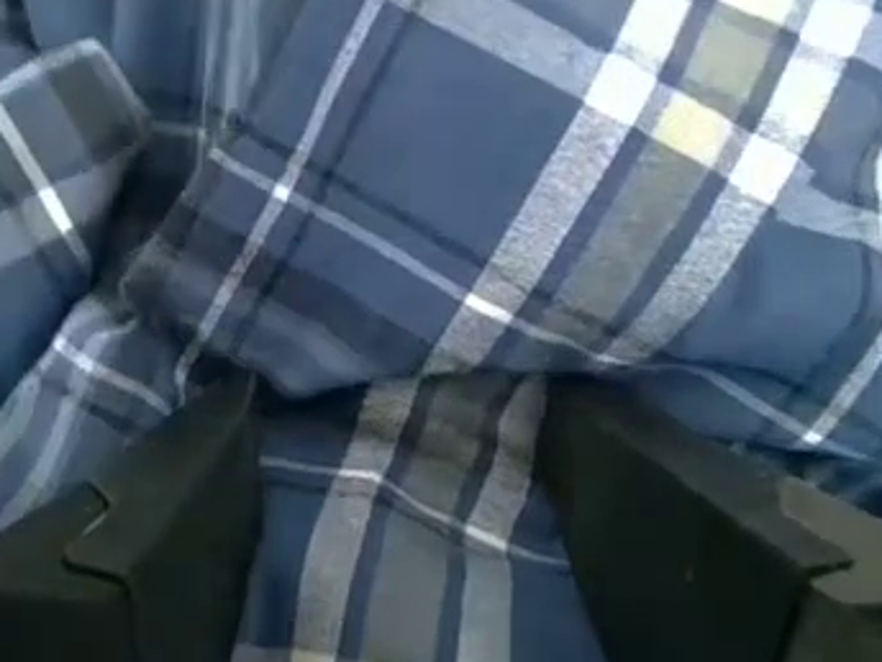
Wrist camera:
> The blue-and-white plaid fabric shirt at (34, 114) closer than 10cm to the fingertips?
yes
